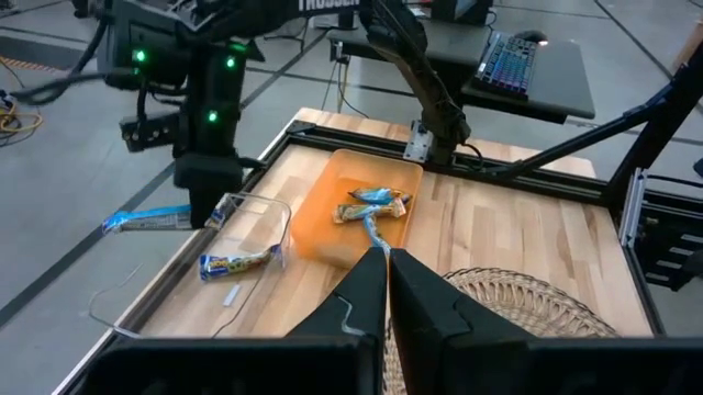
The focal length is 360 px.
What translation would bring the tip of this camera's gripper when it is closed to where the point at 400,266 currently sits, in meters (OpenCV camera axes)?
(0.002, -0.002, -0.018)

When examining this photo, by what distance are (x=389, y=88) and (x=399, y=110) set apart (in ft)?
1.295

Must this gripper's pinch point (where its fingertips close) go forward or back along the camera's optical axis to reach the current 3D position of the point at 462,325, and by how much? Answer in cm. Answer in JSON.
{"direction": "back", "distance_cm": 4.8}

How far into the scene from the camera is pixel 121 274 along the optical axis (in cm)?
158.6

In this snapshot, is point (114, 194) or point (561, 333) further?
point (114, 194)

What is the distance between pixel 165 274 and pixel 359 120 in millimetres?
612

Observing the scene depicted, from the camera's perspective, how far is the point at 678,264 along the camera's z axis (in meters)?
0.746

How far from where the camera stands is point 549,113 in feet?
3.066

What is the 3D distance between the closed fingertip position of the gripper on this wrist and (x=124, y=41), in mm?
327

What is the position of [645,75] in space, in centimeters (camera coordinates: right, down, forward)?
(253.9, -110.0, 307.1)

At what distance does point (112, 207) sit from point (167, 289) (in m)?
1.699

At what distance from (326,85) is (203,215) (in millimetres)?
2848

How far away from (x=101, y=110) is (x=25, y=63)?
52.23 inches

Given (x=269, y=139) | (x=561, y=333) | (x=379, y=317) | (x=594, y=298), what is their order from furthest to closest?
(x=269, y=139) > (x=594, y=298) > (x=561, y=333) > (x=379, y=317)

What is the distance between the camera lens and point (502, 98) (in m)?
0.960

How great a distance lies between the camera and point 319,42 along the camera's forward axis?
12.427 ft

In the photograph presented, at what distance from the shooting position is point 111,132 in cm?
244.3

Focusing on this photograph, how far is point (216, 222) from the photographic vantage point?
2.123 feet

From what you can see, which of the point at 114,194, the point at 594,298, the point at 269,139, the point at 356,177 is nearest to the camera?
the point at 594,298

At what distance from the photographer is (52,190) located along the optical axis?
198.9 centimetres

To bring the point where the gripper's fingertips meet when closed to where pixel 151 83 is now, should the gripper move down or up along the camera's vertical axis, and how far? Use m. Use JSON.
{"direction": "up", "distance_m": 0.131}

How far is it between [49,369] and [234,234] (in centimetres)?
121.4

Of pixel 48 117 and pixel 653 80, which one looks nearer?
pixel 48 117

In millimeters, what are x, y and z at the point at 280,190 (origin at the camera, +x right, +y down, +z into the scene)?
(-153, -22, 739)

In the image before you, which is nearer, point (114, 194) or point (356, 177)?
point (356, 177)

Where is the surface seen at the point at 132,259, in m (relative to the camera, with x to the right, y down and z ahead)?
(-1.039, 0.274, 1.650)

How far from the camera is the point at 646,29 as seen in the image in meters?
4.015
